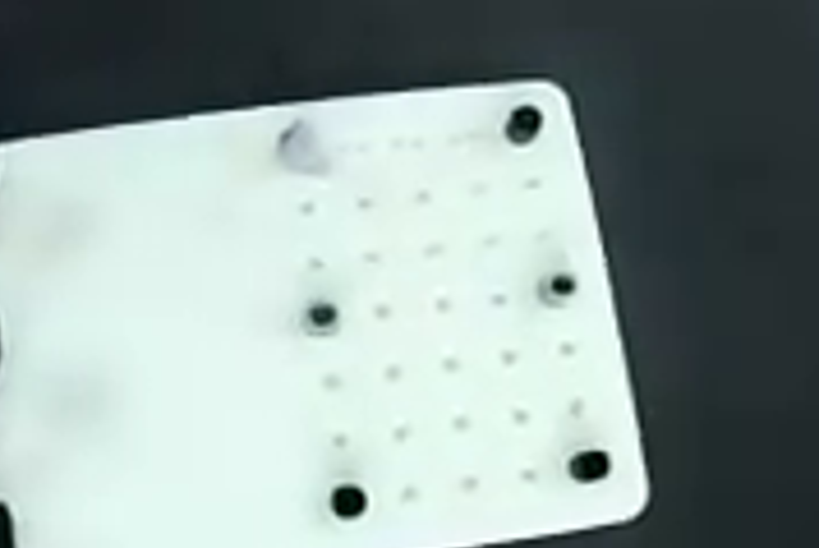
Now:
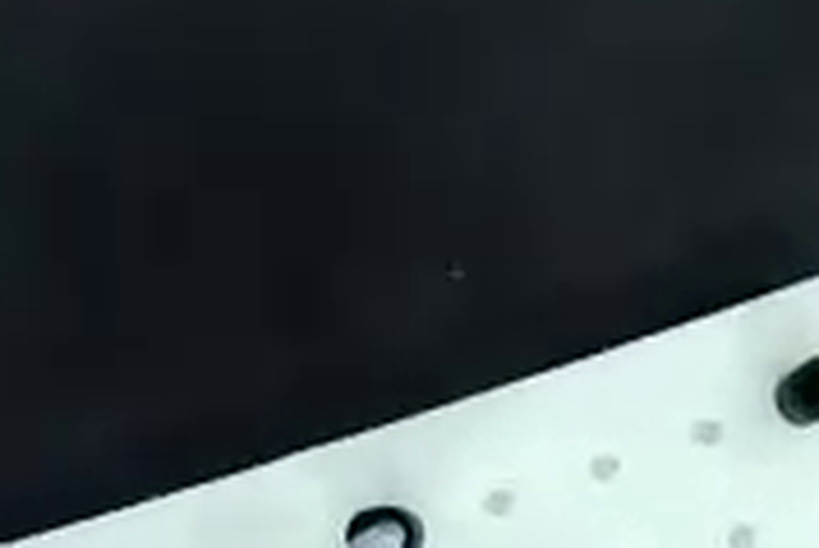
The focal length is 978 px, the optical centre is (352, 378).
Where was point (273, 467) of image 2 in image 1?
[241, 110]
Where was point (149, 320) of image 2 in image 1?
[180, 33]
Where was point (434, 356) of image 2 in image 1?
[334, 79]
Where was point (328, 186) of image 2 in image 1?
out of view
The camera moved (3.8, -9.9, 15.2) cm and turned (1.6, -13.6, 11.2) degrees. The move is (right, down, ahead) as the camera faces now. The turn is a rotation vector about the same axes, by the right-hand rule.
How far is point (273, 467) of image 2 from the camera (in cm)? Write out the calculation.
Same point in image 1: (241, 110)
Lens distortion: too large to triangulate
Estimated depth ~ 18.0 cm
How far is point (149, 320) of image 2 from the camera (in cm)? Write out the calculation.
Same point in image 1: (180, 33)
Lens distortion: too large to triangulate
Estimated depth ~ 20.0 cm
